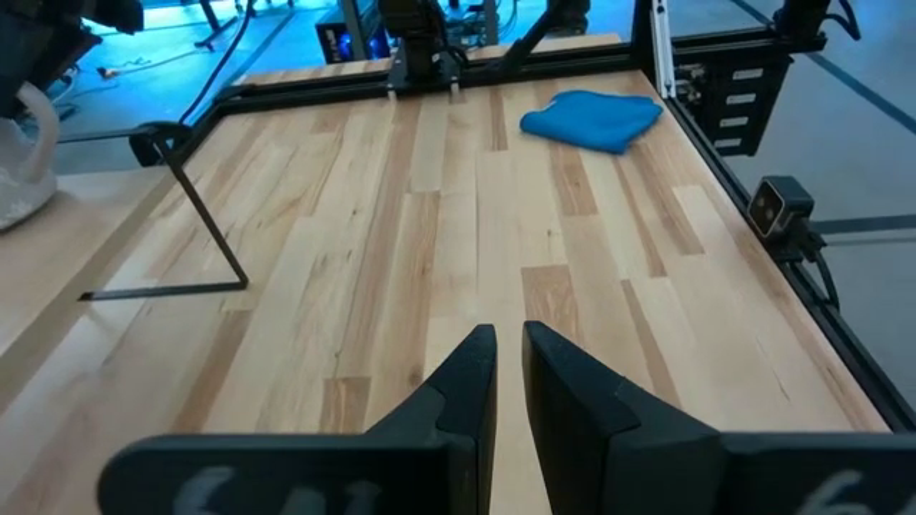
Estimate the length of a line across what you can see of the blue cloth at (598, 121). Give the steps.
Physical size ≈ 17.1 cm
Opposite edges: (525, 114), (649, 127)
Size in pixels = √((649 − 525)² + (127 − 114)²) = 125 px
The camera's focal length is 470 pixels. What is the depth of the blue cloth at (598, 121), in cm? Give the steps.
Depth = focal length × physical size ÷ size in pixels = 470 × 17.1 ÷ 125 = 64.3 cm
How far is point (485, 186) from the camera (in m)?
0.581
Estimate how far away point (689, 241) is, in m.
0.471
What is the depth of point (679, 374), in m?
0.364
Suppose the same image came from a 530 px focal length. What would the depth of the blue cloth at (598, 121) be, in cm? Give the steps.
Depth = focal length × physical size ÷ size in pixels = 530 × 17.1 ÷ 125 = 72.5 cm
